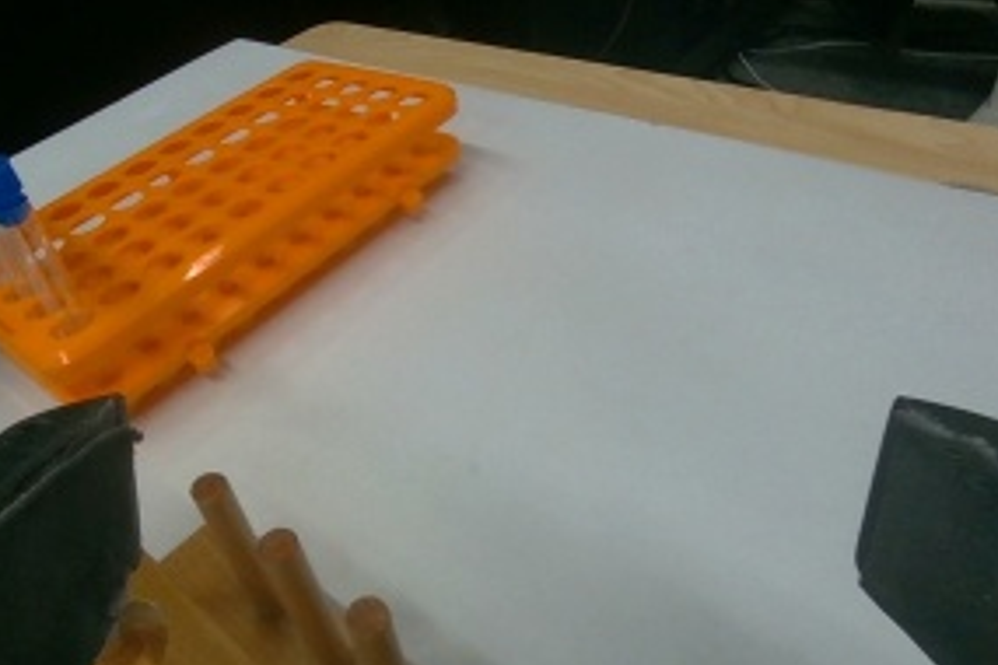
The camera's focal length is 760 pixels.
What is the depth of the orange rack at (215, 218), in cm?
35.1
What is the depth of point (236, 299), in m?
0.336
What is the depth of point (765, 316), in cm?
29.9
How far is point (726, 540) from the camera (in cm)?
23.3
